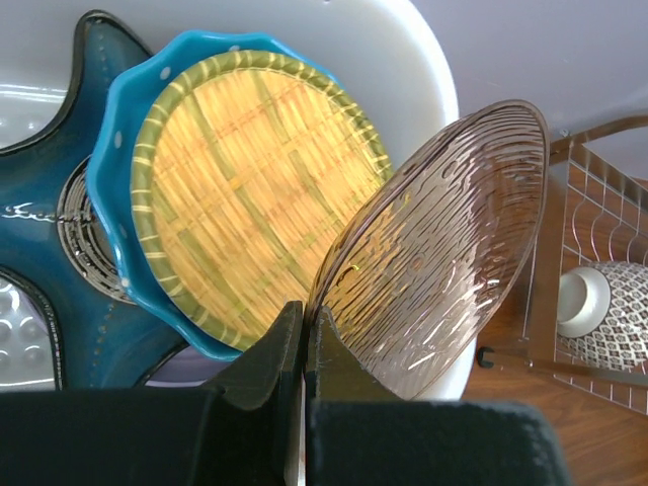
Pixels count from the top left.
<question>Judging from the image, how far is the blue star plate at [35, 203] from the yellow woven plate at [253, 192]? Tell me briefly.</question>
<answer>It comes to 0.112 metres.</answer>
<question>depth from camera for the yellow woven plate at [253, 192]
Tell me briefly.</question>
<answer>About 0.227 metres.</answer>
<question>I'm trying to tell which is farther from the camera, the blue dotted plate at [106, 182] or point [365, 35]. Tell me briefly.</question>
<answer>Point [365, 35] is further away.</answer>
